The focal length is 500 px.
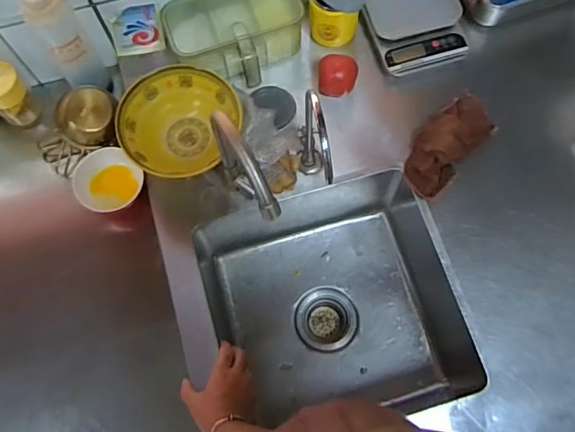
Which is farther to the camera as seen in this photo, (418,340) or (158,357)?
(418,340)

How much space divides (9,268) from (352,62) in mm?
631

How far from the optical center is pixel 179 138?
815 millimetres

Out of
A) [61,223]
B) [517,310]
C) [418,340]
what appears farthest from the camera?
[418,340]

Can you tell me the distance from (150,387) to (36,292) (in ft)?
0.759

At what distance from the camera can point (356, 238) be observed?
96.8cm

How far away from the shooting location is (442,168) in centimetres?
78.1

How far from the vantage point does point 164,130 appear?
0.810m

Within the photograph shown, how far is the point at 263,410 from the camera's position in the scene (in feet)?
2.883

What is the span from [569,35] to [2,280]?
42.34 inches

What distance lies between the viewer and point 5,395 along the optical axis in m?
0.751

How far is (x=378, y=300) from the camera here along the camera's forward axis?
0.926 m

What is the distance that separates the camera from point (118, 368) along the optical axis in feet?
2.567

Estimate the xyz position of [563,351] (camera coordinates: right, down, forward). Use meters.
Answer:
(0.391, 0.192, 0.716)

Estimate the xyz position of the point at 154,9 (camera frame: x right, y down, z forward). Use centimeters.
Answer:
(-21.5, -33.4, 81.5)

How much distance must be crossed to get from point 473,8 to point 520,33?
0.341 ft

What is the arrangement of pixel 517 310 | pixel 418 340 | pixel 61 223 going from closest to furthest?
pixel 517 310, pixel 61 223, pixel 418 340

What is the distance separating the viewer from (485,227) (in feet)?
2.510

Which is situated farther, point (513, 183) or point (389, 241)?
point (389, 241)

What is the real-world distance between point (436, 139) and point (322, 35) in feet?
0.836

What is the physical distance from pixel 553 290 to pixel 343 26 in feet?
1.740

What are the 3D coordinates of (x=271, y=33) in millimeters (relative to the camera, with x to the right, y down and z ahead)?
(-26, -291, 807)
